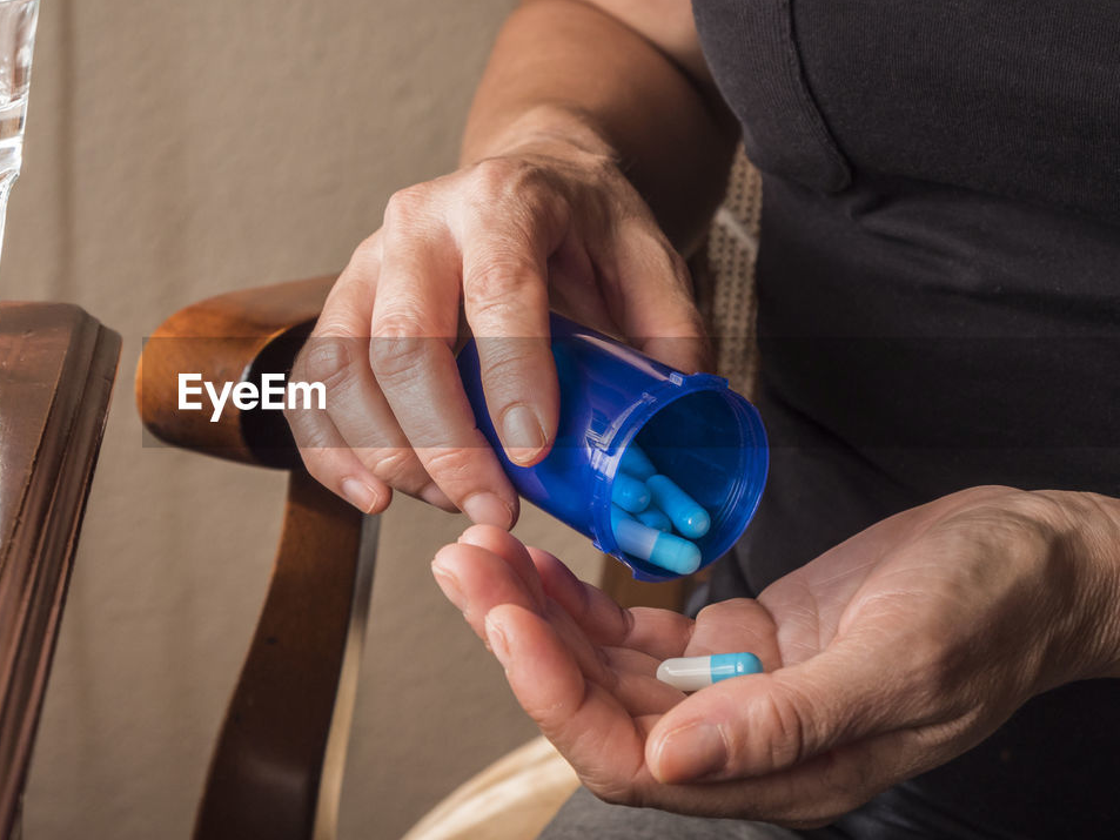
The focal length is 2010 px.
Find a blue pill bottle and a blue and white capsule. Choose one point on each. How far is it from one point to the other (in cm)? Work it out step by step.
Blue pill bottle: pixel (643, 420), depth ≈ 40.9 cm
Blue and white capsule: pixel (706, 669), depth ≈ 40.0 cm
Difference in the image plane ≈ 5.1 cm
Depth difference = 40.9 − 40.0 = 0.9 cm
Total distance = √(difference in the image plane² + depth difference²) = √(5.1² + 0.9²) = 5.2 cm
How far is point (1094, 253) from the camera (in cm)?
48.8
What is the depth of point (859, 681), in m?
0.370
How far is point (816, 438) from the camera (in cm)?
55.3
